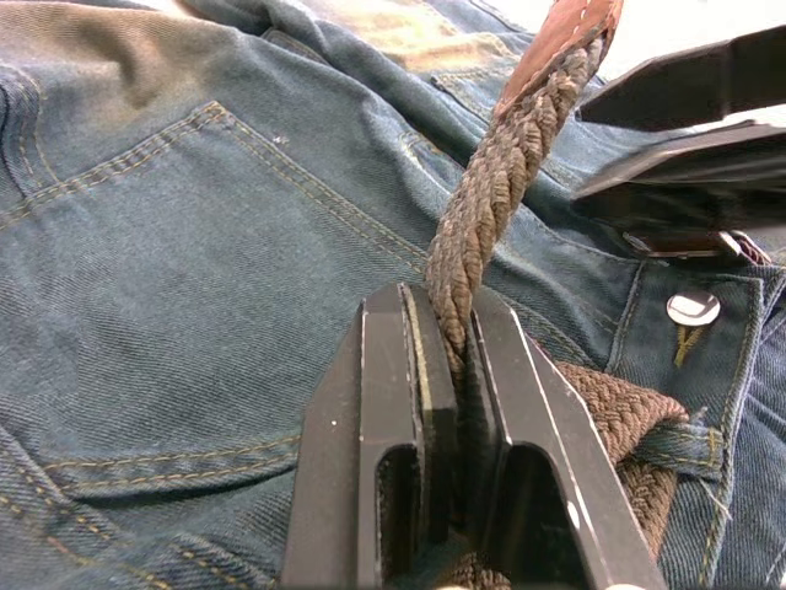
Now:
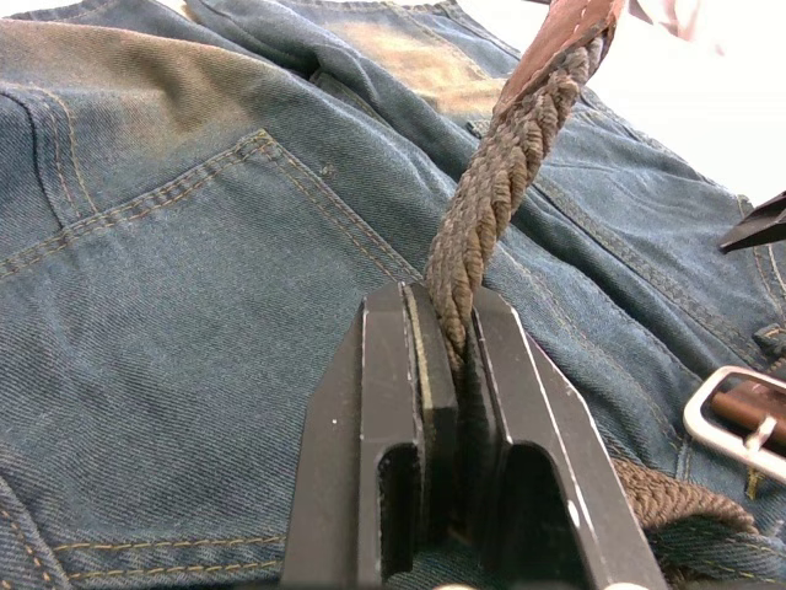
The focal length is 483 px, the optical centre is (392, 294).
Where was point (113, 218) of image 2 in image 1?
[74, 185]
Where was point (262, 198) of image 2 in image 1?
[219, 159]
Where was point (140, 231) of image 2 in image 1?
[102, 195]
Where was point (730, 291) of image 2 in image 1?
hidden
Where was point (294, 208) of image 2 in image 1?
[250, 170]
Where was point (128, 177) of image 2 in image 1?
[87, 149]
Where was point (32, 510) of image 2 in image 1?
[21, 440]
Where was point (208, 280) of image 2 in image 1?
[171, 236]
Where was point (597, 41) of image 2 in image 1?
on the gripper
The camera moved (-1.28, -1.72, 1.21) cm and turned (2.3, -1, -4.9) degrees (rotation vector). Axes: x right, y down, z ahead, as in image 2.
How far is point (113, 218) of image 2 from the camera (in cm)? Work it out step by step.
Same point in image 1: (74, 185)
Lens distortion: small
Corrected for the turn = (74, 185) rotated by (-2.3, 1, 4.9) degrees = (98, 180)
Shift in y = 180 - 218 = -38 px
Pixels from centre = 180 - 294 = -114 px
Depth = (focal length × move down - pixels from centre × move ahead) / shift = (483 × (-1.72) - (-114) × 1.21) / (-38) = (-830.76 - (-137.94)) / (-38) = -692.82 / (-38) = 18.2 cm
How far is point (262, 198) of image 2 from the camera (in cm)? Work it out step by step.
Same point in image 1: (219, 159)
Lens distortion: small
Corrected for the turn = (219, 159) rotated by (-2.3, 1, 4.9) degrees = (241, 167)
Shift in y = 167 - 198 = -31 px
Pixels from centre = 167 - 294 = -127 px
Depth = (focal length × move down - pixels from centre × move ahead) / shift = (483 × (-1.72) - (-127) × 1.21) / (-31) = (-830.76 - (-153.67)) / (-31) = -677.09 / (-31) = 21.8 cm
